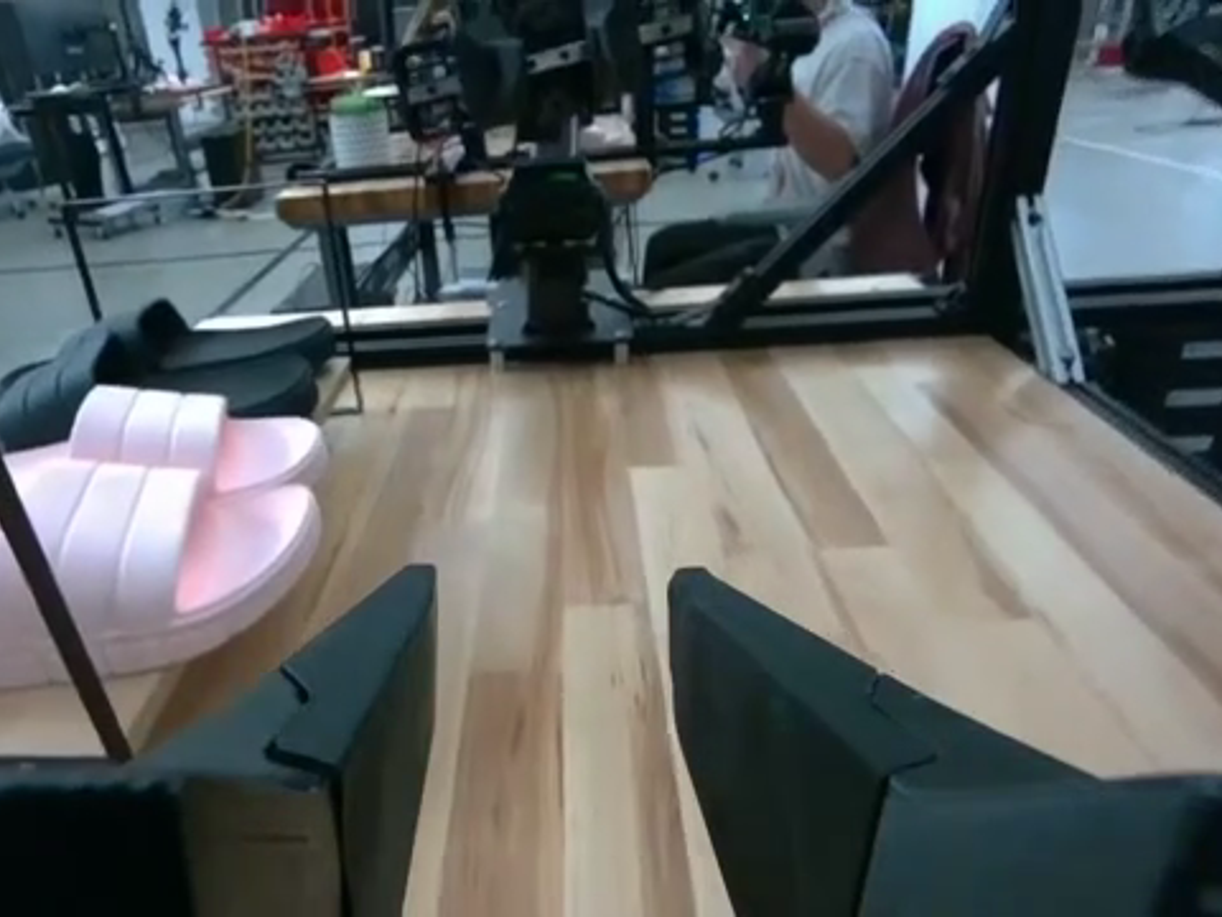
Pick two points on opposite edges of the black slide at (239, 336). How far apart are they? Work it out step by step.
Real span ~ 15.1 cm
Edges: (118, 336), (334, 336)
Span in pixels = 334 - 118 = 216 px
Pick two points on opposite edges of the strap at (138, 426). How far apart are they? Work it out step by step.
Real span ~ 7.4 cm
Edges: (74, 421), (221, 434)
Span in pixels = sqrt((221 - 74)**2 + (434 - 421)**2) = 148 px
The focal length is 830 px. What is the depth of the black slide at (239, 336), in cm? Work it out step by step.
Distance from the camera = focal length * real span / span in pixels = 830 * 15.1 / 216 = 58.0 cm
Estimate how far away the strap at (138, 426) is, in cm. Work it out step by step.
Distance from the camera = focal length * real span / span in pixels = 830 * 7.4 / 148 = 41.5 cm
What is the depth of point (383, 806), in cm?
7.6
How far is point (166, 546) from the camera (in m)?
0.34
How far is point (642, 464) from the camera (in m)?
0.56
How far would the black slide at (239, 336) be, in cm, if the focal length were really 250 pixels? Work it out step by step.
Distance from the camera = focal length * real span / span in pixels = 250 * 15.1 / 216 = 17.5 cm
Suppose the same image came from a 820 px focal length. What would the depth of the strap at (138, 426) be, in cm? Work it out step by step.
Distance from the camera = focal length * real span / span in pixels = 820 * 7.4 / 148 = 41.0 cm
